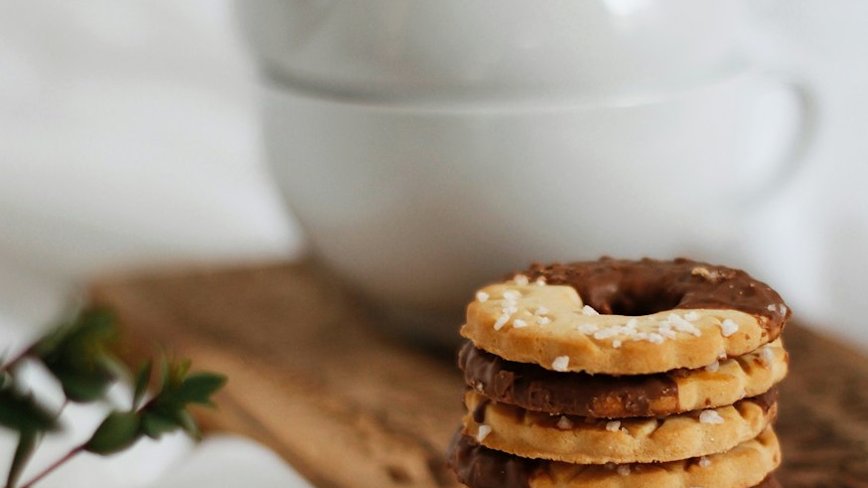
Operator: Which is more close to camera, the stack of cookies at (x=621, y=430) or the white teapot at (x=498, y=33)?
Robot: stack of cookies
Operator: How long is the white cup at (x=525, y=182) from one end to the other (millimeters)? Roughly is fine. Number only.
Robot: 129
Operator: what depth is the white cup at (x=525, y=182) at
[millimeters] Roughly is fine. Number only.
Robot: 657
